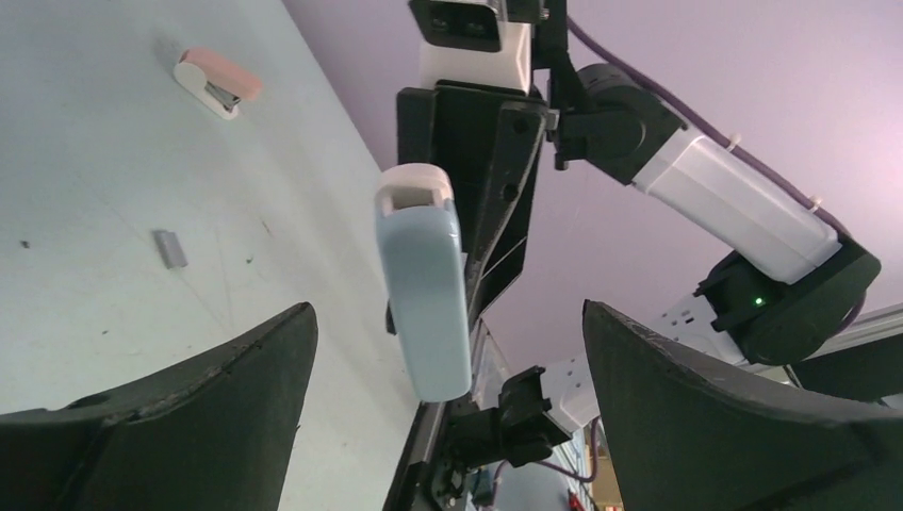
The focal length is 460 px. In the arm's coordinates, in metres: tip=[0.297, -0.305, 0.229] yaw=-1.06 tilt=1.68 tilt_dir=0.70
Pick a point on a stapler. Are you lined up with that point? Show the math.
Stapler: pixel (419, 231)
Where the gripper would land if lowered straight down: (57, 484)
Error right in the image ≈ -0.023 m, after correcting for the viewing angle (in raw pixels, the point is right of the landing spot)
Error up in the image ≈ 0.016 m
Image right, in the arm's axes = (cos(yaw), sin(yaw)) = (cos(-1.06), sin(-1.06)) = (0.489, -0.872)
Image up, in the arm's axes = (-sin(yaw), cos(yaw)) = (0.872, 0.489)
Move = error right * image right + error up * image up = -0.023 * (0.489, -0.872) + 0.016 * (0.872, 0.489) = (0.003, 0.028) m
New position = tip + move = (0.297, -0.305) + (0.003, 0.028) = (0.300, -0.277) m
Length of the move = sqrt(0.003^2 + 0.028^2) = 0.028 m
Lined up (within 0.02 m)? 0.028 >= 0.02, so no
